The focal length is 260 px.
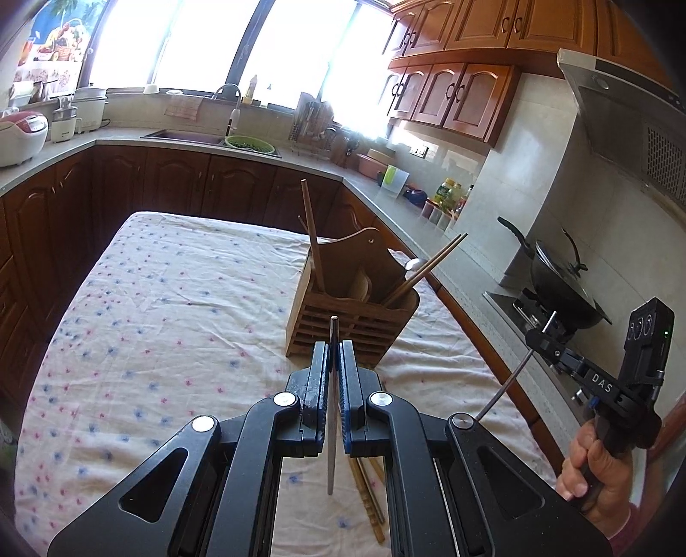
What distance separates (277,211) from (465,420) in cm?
144.8

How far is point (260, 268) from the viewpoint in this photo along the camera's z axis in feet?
1.64

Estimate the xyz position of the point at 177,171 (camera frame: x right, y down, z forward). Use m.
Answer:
(-0.768, -0.556, 1.093)

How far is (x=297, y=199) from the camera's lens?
1.39m

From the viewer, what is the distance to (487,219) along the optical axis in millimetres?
882

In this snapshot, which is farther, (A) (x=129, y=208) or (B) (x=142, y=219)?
(A) (x=129, y=208)

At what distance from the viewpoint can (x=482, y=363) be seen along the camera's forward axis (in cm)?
48.2

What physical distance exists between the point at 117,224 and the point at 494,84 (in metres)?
2.02

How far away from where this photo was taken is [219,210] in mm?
1302

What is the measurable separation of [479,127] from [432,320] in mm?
878

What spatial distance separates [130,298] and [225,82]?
186.7cm

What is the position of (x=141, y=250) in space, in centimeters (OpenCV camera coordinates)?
(-35.8, -5.8, 41.0)

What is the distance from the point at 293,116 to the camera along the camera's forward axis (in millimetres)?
1548

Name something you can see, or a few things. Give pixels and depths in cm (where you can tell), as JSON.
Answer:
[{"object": "green colander", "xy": [250, 145], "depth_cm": 133.3}, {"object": "thin metal chopstick", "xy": [331, 411]}, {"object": "table", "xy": [129, 326], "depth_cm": 27.9}, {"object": "spoon", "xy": [415, 265], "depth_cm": 36.8}, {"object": "wooden utensil holder", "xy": [352, 309], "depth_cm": 31.5}, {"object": "tall wooden stick", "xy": [312, 240], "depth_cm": 27.4}]

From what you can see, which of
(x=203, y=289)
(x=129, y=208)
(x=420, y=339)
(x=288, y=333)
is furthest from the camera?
(x=129, y=208)

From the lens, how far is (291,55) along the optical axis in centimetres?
139.8

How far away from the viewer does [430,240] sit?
90.5cm

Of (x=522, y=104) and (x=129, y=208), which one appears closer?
(x=522, y=104)
